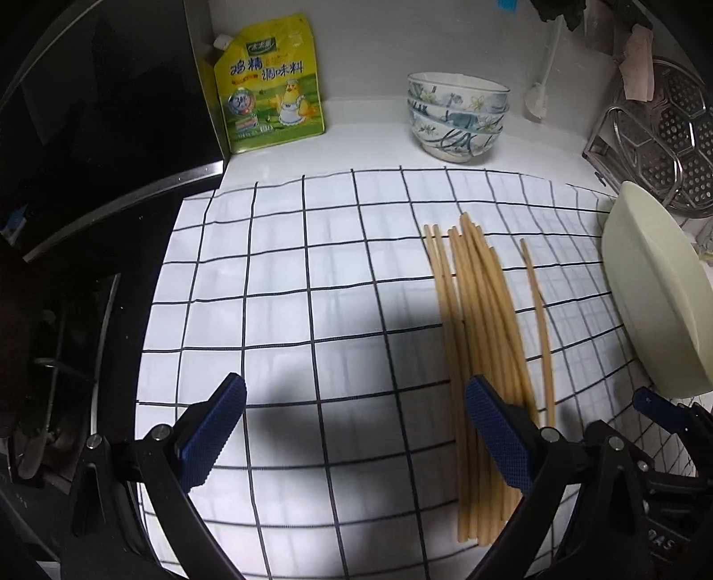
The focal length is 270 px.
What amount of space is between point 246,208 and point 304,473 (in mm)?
217

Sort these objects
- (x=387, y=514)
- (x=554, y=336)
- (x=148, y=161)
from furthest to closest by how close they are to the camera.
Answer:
(x=148, y=161), (x=554, y=336), (x=387, y=514)

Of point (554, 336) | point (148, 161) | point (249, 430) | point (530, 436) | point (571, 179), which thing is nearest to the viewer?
point (530, 436)

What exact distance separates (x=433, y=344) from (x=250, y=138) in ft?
1.051

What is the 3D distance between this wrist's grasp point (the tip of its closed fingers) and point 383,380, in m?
0.040

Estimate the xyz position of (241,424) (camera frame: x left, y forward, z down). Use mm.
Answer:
(71, 145, 77)

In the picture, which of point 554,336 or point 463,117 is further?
point 463,117

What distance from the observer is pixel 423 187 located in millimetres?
240

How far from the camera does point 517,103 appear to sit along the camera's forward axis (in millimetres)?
305

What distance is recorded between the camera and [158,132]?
0.210 meters

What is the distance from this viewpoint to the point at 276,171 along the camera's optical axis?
0.893ft

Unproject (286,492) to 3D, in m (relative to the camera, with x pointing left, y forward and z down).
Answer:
(0.040, 0.126, 0.112)

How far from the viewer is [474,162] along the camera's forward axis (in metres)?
0.292

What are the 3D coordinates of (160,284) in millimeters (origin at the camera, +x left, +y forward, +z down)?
(161, 183, -12)

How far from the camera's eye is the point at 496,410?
0.081 meters

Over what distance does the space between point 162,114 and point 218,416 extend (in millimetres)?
319

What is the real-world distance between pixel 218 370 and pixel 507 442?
0.166m

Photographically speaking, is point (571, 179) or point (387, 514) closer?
point (387, 514)

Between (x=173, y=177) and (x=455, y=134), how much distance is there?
0.339 m

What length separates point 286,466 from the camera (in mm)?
134

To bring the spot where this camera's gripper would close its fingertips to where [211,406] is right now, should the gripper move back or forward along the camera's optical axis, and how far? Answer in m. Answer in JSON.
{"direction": "back", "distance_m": 0.051}

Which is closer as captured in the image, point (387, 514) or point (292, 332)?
point (387, 514)

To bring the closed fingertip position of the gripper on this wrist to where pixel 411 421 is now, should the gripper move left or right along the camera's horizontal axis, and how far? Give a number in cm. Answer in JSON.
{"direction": "right", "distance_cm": 3.4}

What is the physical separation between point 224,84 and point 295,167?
0.154 meters

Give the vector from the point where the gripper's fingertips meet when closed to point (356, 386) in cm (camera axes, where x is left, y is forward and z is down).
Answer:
(-0.1, 3.1, 1.9)

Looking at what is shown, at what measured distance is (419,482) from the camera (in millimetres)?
131

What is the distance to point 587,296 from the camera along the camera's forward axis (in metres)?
0.197
